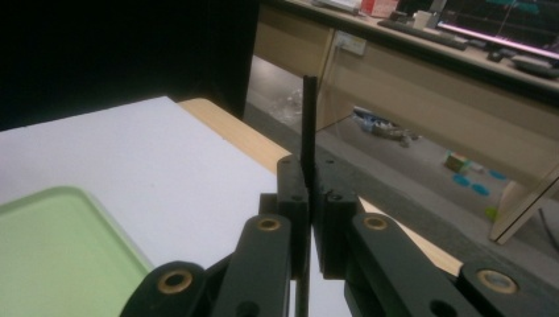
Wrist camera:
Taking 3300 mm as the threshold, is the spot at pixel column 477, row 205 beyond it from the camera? no
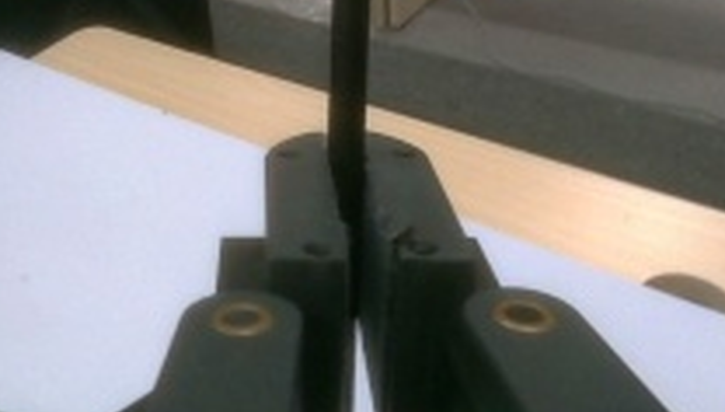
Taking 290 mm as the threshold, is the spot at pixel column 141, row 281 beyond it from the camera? yes
